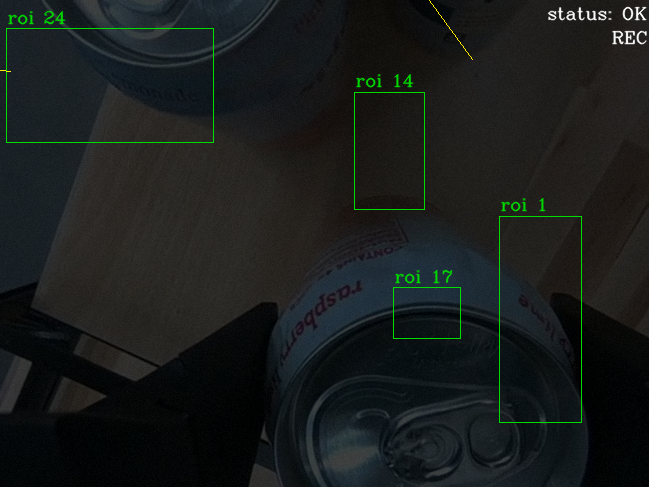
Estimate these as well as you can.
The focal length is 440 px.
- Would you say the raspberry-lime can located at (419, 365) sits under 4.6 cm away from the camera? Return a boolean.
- False
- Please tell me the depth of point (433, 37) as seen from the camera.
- 18 cm
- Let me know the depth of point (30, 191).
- 127 cm
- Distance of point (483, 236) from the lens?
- 20 cm
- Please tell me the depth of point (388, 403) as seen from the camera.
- 8 cm
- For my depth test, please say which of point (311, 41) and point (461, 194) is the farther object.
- Point (461, 194)
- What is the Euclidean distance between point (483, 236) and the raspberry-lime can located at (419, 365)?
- 14 cm
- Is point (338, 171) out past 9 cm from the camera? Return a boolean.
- True
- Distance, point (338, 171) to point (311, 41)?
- 11 cm
